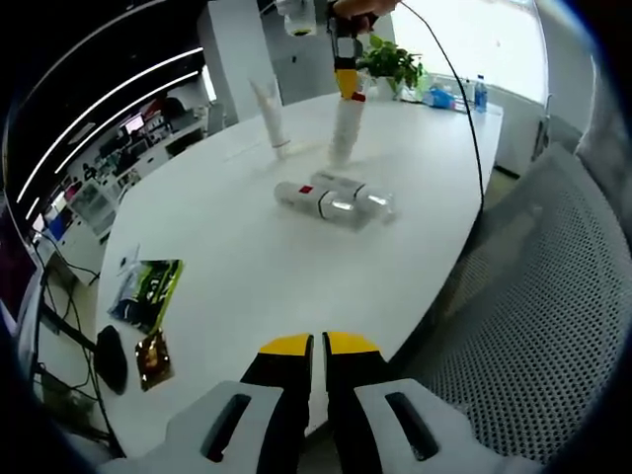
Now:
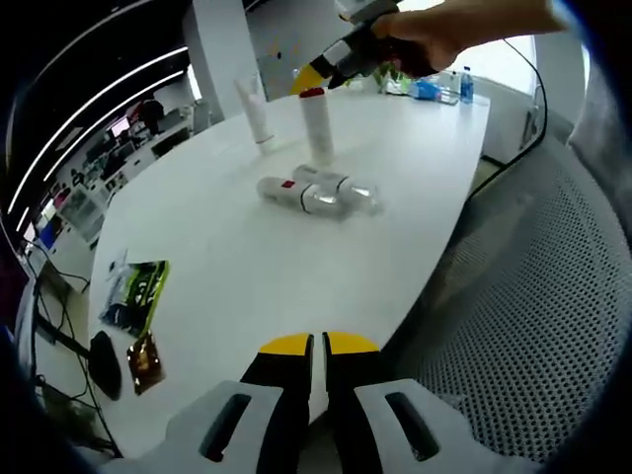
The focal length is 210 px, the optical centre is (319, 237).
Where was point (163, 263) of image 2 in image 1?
[176, 262]
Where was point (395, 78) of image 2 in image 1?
[409, 85]
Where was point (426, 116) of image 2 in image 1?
[440, 124]
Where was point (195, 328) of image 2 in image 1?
[207, 328]
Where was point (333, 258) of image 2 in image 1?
[348, 264]
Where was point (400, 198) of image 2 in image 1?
[415, 208]
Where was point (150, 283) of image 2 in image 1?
[163, 281]
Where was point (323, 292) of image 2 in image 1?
[338, 298]
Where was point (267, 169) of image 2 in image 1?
[283, 174]
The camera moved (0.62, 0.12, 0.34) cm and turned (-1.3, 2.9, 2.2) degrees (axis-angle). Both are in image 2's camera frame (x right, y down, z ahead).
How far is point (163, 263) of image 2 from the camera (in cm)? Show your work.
Same point in image 1: (176, 262)
Lens distortion: too large to triangulate
Estimated depth ~ 22.9 cm
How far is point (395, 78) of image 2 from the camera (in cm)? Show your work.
Same point in image 1: (409, 85)
Lens distortion: too large to triangulate
Estimated depth ~ 82.3 cm
